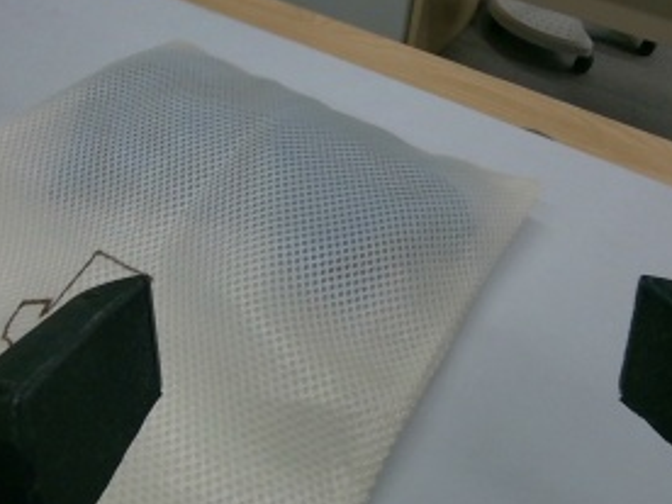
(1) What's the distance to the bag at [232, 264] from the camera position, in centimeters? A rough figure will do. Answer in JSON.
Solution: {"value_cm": 24}
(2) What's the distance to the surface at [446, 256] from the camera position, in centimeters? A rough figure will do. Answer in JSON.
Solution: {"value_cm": 26}
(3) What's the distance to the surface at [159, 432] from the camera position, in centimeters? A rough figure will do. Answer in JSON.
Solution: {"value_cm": 21}
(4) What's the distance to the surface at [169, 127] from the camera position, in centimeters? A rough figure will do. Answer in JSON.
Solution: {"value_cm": 29}
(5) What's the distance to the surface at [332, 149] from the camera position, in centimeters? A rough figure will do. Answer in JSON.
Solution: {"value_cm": 28}
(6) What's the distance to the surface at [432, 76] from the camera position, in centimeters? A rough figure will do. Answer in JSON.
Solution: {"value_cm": 46}
